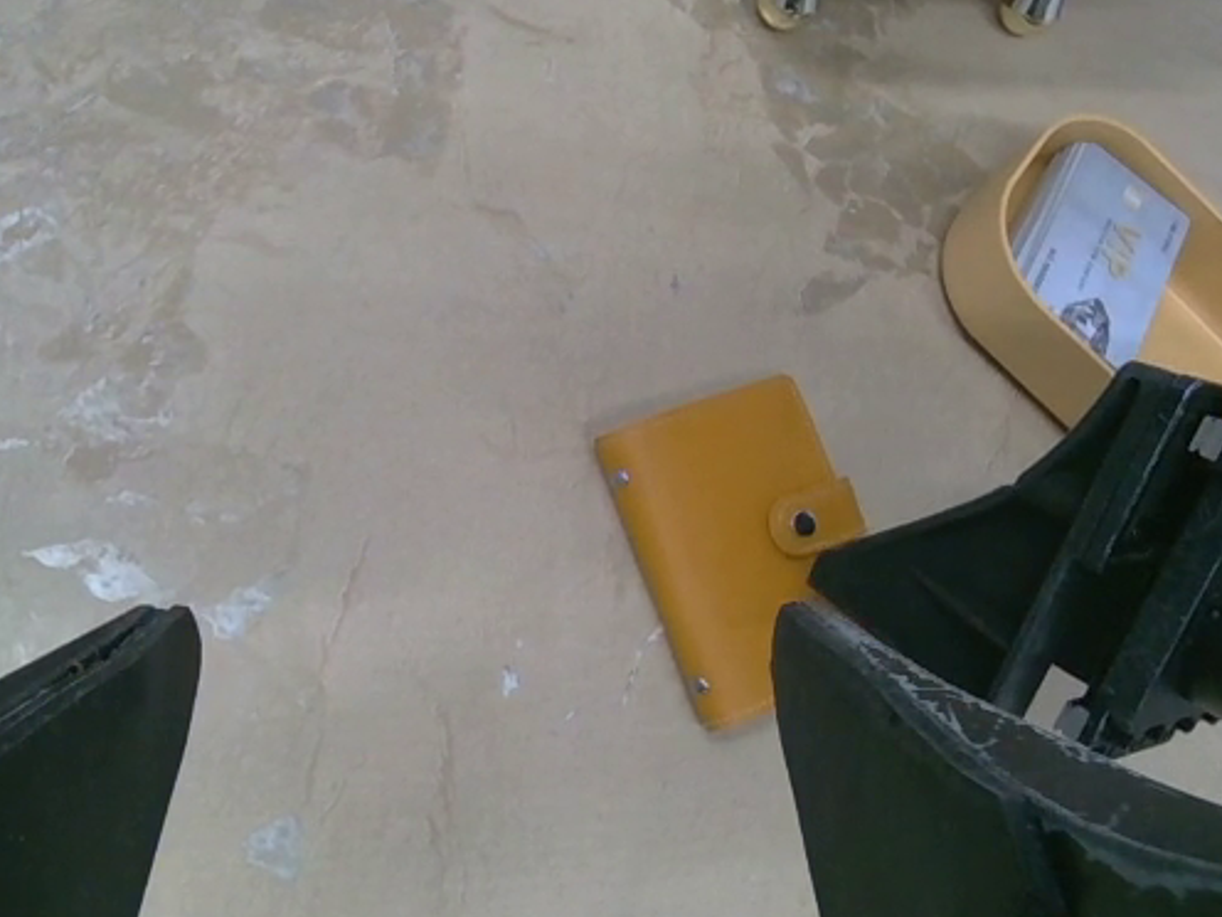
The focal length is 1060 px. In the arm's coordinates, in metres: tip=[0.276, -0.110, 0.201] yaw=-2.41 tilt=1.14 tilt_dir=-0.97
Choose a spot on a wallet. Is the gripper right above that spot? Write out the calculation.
Wallet: pixel (725, 550)
Going straight down, the gripper lands at: (332, 703)
Offset right in the picture: about 0.124 m
Offset up in the picture: about 0.051 m
Picture right, in the arm's axes = (cos(yaw), sin(yaw)) = (cos(-2.41), sin(-2.41)) = (-0.744, -0.668)
Picture up, in the arm's axes = (-sin(yaw), cos(yaw)) = (0.668, -0.744)
Move = offset right * picture right + offset up * picture up = 0.124 * (-0.744, -0.668) + 0.051 * (0.668, -0.744) = (-0.058, -0.121) m
Goal = tip + move = (0.276, -0.110) + (-0.058, -0.121) = (0.218, -0.231) m
Distance to move = sqrt((-0.058)^2 + (-0.121)^2) = 0.134 m
Lined up (within 0.02 m)? 0.134 >= 0.02, so no
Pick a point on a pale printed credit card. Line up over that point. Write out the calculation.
Pale printed credit card: pixel (1102, 255)
Going straight down, the gripper lands at: (332, 703)
Offset right in the picture: about 0.281 m
Offset up in the picture: about 0.172 m
Picture right, in the arm's axes = (cos(yaw), sin(yaw)) = (cos(-2.41), sin(-2.41)) = (-0.744, -0.668)
Picture up, in the arm's axes = (-sin(yaw), cos(yaw)) = (0.668, -0.744)
Move = offset right * picture right + offset up * picture up = 0.281 * (-0.744, -0.668) + 0.172 * (0.668, -0.744) = (-0.094, -0.316) m
Goal = tip + move = (0.276, -0.110) + (-0.094, -0.316) = (0.182, -0.426) m
Distance to move = sqrt((-0.094)^2 + (-0.316)^2) = 0.330 m
Lined up to begin with (within 0.02 m)? 0.330 >= 0.02, so no
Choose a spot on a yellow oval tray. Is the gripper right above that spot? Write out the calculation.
Yellow oval tray: pixel (986, 324)
Going straight down, the gripper lands at: (332, 703)
Offset right in the picture: about 0.239 m
Offset up in the picture: about 0.147 m
Picture right, in the arm's axes = (cos(yaw), sin(yaw)) = (cos(-2.41), sin(-2.41)) = (-0.744, -0.668)
Picture up, in the arm's axes = (-sin(yaw), cos(yaw)) = (0.668, -0.744)
Move = offset right * picture right + offset up * picture up = 0.239 * (-0.744, -0.668) + 0.147 * (0.668, -0.744) = (-0.080, -0.269) m
Goal = tip + move = (0.276, -0.110) + (-0.080, -0.269) = (0.196, -0.379) m
Distance to move = sqrt((-0.080)^2 + (-0.269)^2) = 0.281 m
Lined up (within 0.02 m)? 0.281 >= 0.02, so no
